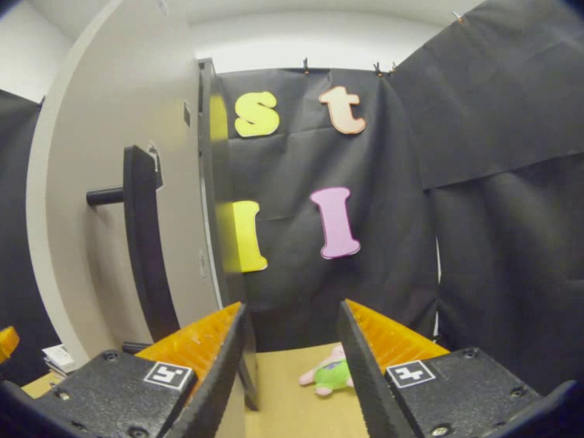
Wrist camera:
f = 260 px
1. Tell me the distance between point (352, 220) and point (475, 146). (in centimetres) Answer in JSON.
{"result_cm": 51.2}
2. How much farther from the camera is point (430, 140) than point (475, 146) (centimetres)? Answer in JSON.
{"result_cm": 17.2}
3. Where along the depth axis is point (224, 346), counting from the camera (centimetres)? Answer in JSON.
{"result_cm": 10.0}
4. How far away from the viewer does point (379, 51) sit (centimetres)? Answer in JSON.
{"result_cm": 85.5}
5. Not the pixel distance, the real one: how far is point (359, 279) from point (326, 209) (centimetres)? Answer in JSON.
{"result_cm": 31.2}
6. Checking: how far is point (359, 279) from my camera right now (centimetres)? Answer in JSON.
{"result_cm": 85.1}
7. depth of point (352, 220)
(in centimetres) Answer in JSON.
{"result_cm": 85.5}
